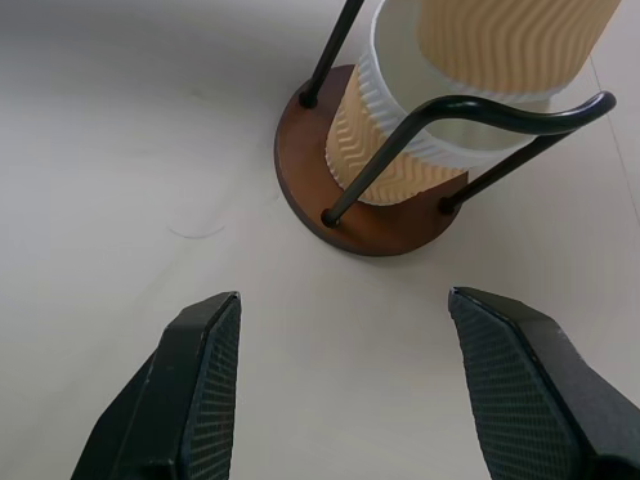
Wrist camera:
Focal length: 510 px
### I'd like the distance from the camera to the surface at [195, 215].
24 centimeters

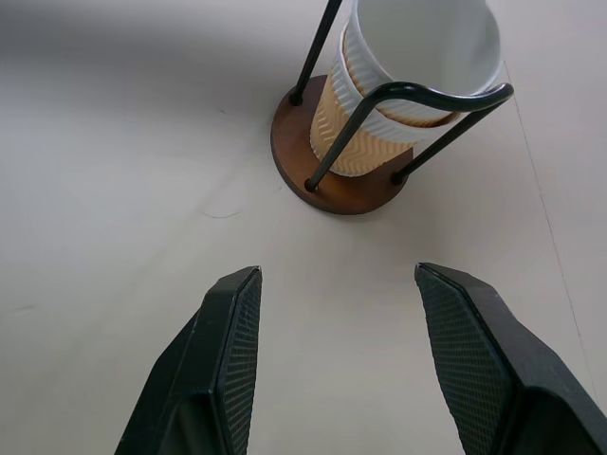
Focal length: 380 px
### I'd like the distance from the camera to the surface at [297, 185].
25 centimeters

